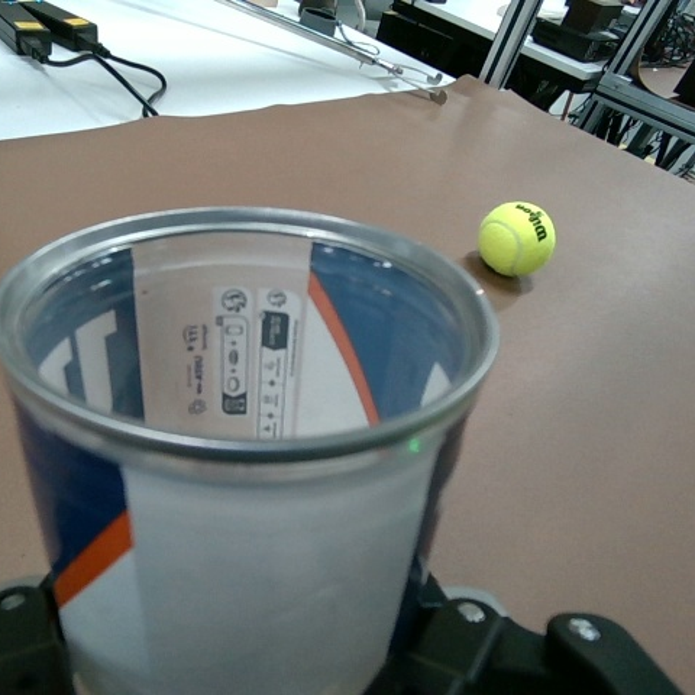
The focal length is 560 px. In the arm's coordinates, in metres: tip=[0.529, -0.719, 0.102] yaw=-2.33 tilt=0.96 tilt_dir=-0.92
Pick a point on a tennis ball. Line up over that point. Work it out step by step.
Tennis ball: at (516, 232)
Where the gripper would land: (205, 686)
Offset right in the image ≈ 0.231 m
Offset up in the image ≈ 0.357 m
Image right, in the arm's axes = (cos(yaw), sin(yaw)) = (cos(-2.33), sin(-2.33)) = (-0.688, -0.725)
Image up, in the arm's axes = (-sin(yaw), cos(yaw)) = (0.725, -0.688)
Move = offset right · image right + offset up · image up = 0.231 · (-0.688, -0.725) + 0.357 · (0.725, -0.688) = (0.100, -0.413) m
Goal = tip + move = (0.529, -0.719) + (0.100, -0.413) = (0.629, -1.132) m
Length of the move = √(0.100² + (-0.413)²) = 0.425 m
Lined up before the move (within 0.02 m)? 0.425 ≥ 0.02, so no
